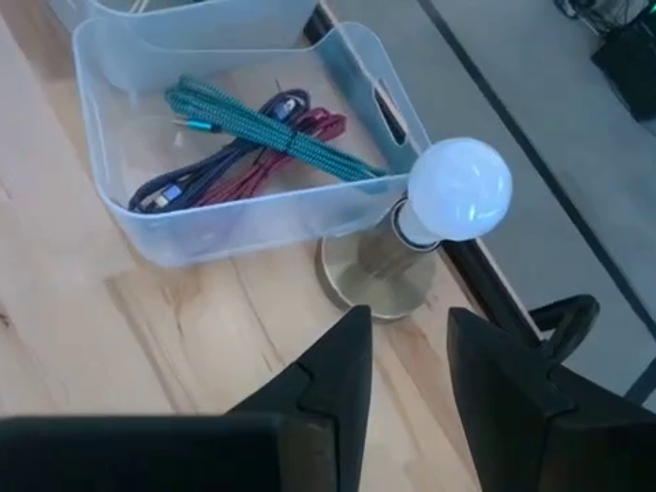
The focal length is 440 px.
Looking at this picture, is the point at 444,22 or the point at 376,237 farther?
the point at 444,22

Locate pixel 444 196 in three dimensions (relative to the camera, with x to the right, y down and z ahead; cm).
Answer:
(6.3, -2.7, 23.7)

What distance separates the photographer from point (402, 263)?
12.17 inches

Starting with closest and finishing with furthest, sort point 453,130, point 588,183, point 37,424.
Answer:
point 37,424 < point 453,130 < point 588,183

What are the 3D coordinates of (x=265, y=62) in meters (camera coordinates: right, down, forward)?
(-0.054, -0.163, 0.402)

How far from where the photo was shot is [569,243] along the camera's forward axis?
170.0cm

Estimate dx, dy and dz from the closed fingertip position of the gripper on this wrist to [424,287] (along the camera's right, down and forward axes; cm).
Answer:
(5.7, 1.5, 24.8)

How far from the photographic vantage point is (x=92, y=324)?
281 mm

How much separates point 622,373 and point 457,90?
1.286 metres

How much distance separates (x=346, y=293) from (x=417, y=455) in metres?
0.127

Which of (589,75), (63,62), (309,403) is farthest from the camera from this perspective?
(589,75)

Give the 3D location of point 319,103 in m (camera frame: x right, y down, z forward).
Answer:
(-0.007, -0.128, 0.401)

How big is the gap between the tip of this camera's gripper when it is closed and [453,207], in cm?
14.3

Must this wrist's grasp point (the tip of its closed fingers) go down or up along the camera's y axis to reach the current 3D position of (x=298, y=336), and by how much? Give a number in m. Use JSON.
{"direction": "down", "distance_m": 0.045}

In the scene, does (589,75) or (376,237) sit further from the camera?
(589,75)

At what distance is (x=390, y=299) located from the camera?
338 mm

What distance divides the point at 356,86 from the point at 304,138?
0.075m

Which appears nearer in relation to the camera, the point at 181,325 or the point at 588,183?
the point at 181,325

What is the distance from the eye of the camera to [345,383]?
68 millimetres

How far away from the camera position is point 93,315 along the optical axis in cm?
28.3

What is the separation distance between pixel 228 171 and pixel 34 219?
0.122 m

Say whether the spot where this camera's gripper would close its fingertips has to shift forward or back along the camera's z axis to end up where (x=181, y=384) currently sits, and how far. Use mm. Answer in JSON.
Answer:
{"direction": "forward", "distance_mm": 176}

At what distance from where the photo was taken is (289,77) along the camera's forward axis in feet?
1.328

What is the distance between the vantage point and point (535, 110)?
198.2cm

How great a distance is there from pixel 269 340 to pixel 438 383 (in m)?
0.134

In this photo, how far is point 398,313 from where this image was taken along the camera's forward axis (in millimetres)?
337

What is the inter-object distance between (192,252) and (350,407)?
239mm
